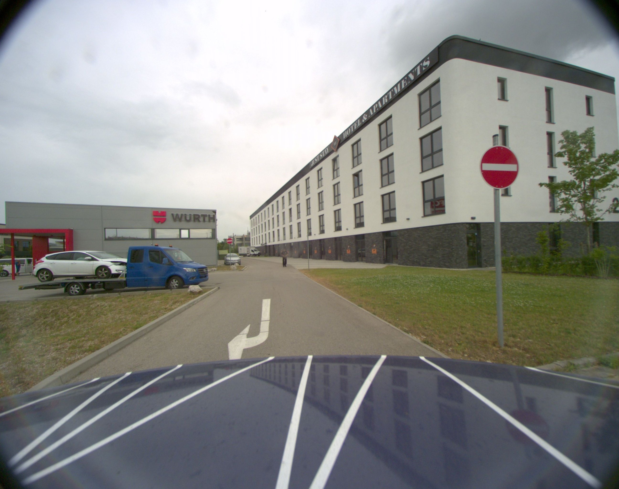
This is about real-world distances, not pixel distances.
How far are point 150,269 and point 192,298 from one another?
3503 millimetres

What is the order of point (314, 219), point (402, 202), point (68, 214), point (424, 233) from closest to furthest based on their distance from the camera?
point (424, 233) < point (402, 202) < point (68, 214) < point (314, 219)

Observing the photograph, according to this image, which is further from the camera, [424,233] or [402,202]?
[402,202]

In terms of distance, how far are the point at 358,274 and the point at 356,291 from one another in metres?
5.11

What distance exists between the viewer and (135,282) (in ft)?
33.7

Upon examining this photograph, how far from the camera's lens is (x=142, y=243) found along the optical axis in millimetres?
22455

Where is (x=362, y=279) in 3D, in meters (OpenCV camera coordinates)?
(2.65, 1.65, 11.14)

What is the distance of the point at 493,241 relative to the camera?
14.0m

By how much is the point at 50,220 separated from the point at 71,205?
2018mm

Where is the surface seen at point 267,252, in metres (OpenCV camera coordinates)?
(-11.16, 1.50, 56.60)

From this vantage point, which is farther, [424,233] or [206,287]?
[424,233]

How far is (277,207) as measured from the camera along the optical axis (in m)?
49.1

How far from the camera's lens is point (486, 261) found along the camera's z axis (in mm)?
13737

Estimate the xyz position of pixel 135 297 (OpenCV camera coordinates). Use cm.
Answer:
(-795, 229, 985)

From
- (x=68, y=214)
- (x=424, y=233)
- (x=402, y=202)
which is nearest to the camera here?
(x=424, y=233)

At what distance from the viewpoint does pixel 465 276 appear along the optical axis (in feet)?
35.5

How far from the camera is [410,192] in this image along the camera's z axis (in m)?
16.5

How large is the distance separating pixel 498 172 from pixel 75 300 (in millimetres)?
14980

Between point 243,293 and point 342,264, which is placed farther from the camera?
point 342,264

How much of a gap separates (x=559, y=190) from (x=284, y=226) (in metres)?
38.6

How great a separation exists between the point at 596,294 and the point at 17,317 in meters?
19.0

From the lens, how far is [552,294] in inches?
247

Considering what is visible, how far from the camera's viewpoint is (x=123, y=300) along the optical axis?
9543mm
